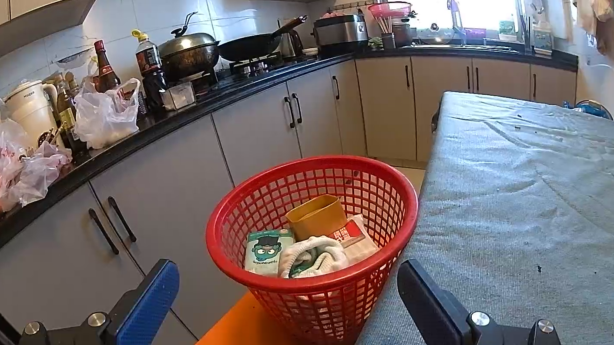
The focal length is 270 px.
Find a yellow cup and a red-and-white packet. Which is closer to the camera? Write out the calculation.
Yellow cup: at (316, 219), depth ≈ 29.8 cm
Red-and-white packet: at (353, 239), depth ≈ 26.1 cm
Compare the depths: 26.1 < 29.8
Closer to the camera: red-and-white packet
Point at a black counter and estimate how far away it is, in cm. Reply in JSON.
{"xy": [116, 151], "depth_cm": 51.2}
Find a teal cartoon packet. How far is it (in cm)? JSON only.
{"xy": [264, 251], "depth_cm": 28.5}
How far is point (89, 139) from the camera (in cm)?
51.3
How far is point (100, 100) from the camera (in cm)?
50.4
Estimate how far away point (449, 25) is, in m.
1.46
